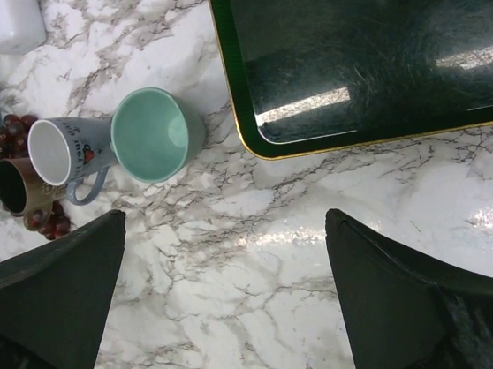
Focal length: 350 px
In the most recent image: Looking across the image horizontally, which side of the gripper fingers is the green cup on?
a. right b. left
b

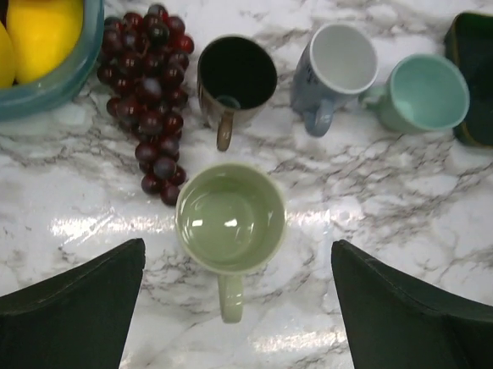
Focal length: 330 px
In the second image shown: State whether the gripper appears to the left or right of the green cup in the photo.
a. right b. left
b

